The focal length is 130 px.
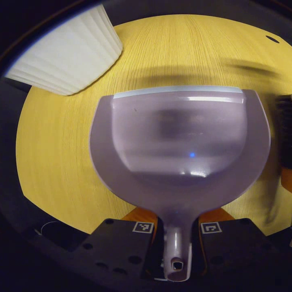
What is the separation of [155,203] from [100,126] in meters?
0.117

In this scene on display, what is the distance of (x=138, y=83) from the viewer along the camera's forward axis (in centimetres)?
17.0

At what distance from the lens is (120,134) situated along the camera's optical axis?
6.31 inches

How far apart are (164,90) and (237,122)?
3.89 inches

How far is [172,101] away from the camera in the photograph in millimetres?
143

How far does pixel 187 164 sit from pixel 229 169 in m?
0.049

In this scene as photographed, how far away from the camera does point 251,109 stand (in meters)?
0.111

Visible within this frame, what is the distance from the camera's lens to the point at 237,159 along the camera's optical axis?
0.118m

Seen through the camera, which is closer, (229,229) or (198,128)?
(229,229)

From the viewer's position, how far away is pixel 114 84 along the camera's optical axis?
182mm

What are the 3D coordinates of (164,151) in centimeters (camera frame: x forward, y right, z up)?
(14.4, 2.1, -0.7)

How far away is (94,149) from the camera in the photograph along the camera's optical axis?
140mm

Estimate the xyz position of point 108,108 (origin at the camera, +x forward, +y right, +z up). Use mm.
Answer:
(164, -52, 56)

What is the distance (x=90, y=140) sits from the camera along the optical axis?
0.461 ft

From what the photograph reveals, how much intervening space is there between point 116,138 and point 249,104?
17.4cm

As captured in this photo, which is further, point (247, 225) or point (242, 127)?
point (242, 127)
